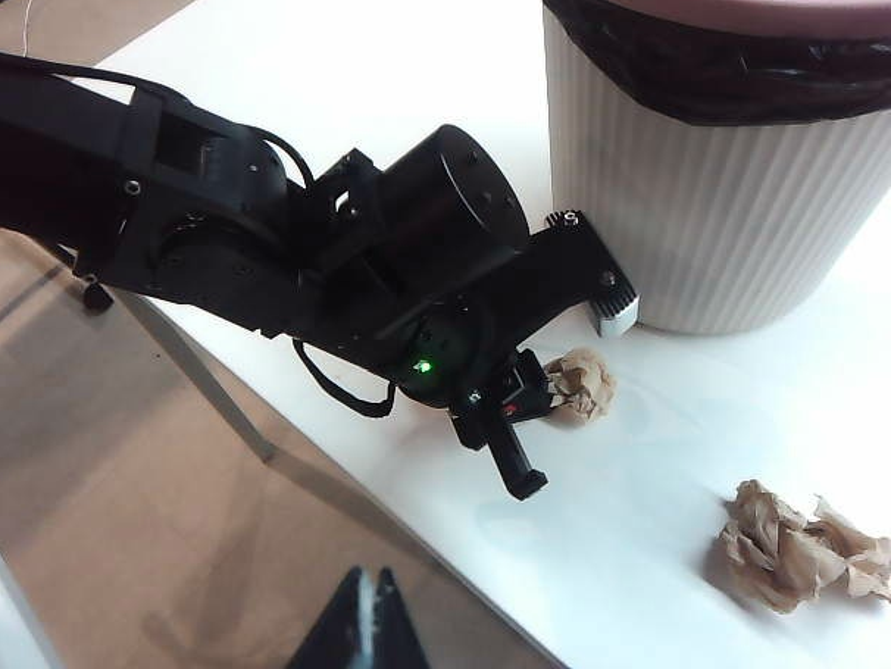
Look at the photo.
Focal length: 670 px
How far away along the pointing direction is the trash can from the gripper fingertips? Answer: 21.2 cm
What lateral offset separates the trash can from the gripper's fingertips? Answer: Right by 12.0 cm
